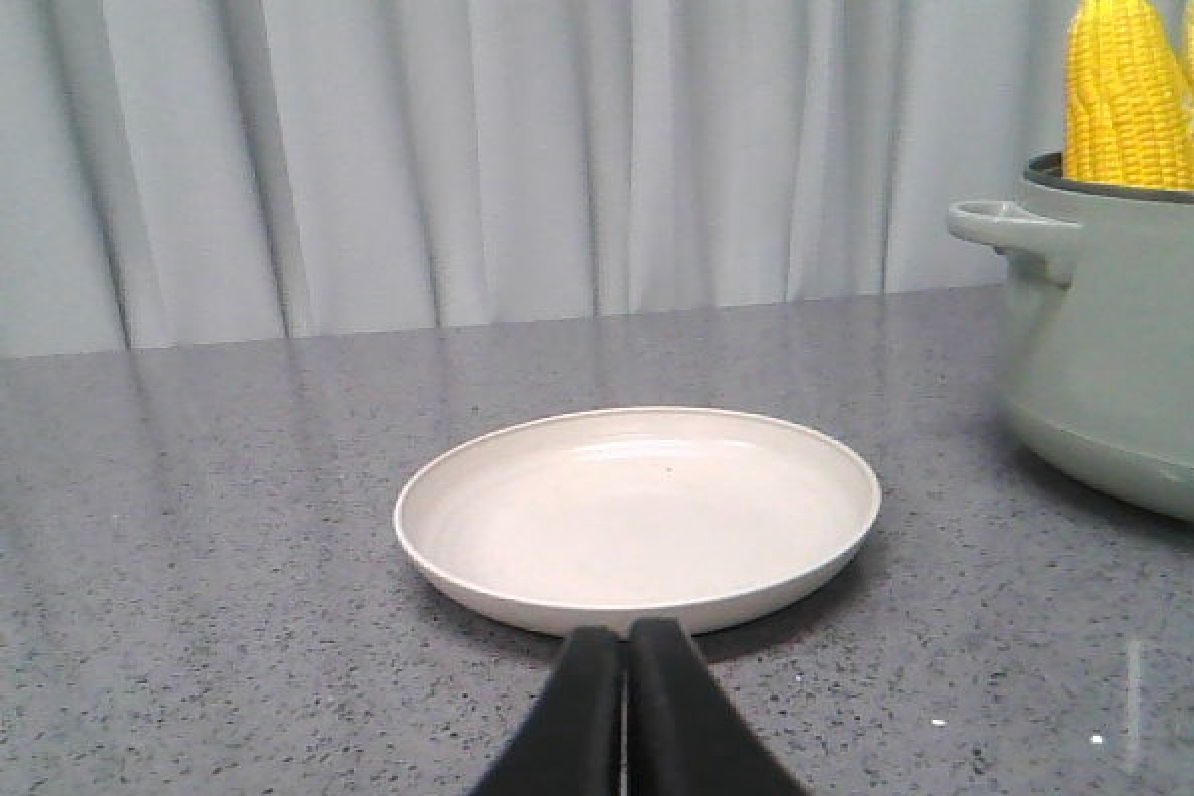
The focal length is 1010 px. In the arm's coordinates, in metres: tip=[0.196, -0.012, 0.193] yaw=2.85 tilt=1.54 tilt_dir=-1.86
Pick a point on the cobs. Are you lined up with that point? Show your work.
Cobs: pixel (1168, 93)
Where the gripper would land, going straight down: (622, 694)
Gap right in the image ≈ 0.237 m
Gap up in the image ≈ 0.348 m
Image right, in the arm's axes = (cos(yaw), sin(yaw)) = (cos(2.85), sin(2.85)) = (-0.958, 0.287)
Image up, in the arm's axes = (-sin(yaw), cos(yaw)) = (-0.287, -0.958)
Move = gap right * image right + gap up * image up = 0.237 * (-0.958, 0.287) + 0.348 * (-0.287, -0.958) = (-0.327, -0.265) m
New position = tip + move = (0.196, -0.012) + (-0.327, -0.265) = (-0.131, -0.277) m
Length of the move = sqrt((-0.327)^2 + (-0.265)^2) = 0.421 m
Lined up (within 0.02 m)? 0.421 >= 0.02, so no
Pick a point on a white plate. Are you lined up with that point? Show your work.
White plate: pixel (640, 509)
Where the gripper would land, going straight down: (622, 694)
Gap right in the image ≈ 0.004 m
Gap up in the image ≈ 0.297 m
Image right, in the arm's axes = (cos(yaw), sin(yaw)) = (cos(2.85), sin(2.85)) = (-0.958, 0.287)
Image up, in the arm's axes = (-sin(yaw), cos(yaw)) = (-0.287, -0.958)
Move = gap right * image right + gap up * image up = 0.004 * (-0.958, 0.287) + 0.297 * (-0.287, -0.958) = (-0.089, -0.283) m
New position = tip + move = (0.196, -0.012) + (-0.089, -0.283) = (0.107, -0.295) m
Length of the move = sqrt((-0.089)^2 + (-0.283)^2) = 0.297 m
Lined up (within 0.02 m)? 0.297 >= 0.02, so no
